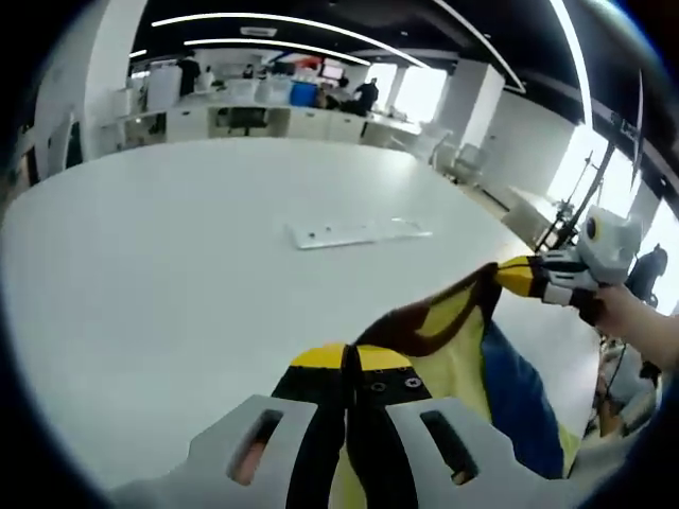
the flat white strip near (361, 231) observed depth - 388 millimeters
the spot at pixel (246, 135) → the flat white strip near (361, 231) length - 2870 millimeters
which farther the white table near (158, 265) or the spot at pixel (479, 140) - the spot at pixel (479, 140)
depth at the spot at pixel (291, 112) - 1761 millimeters
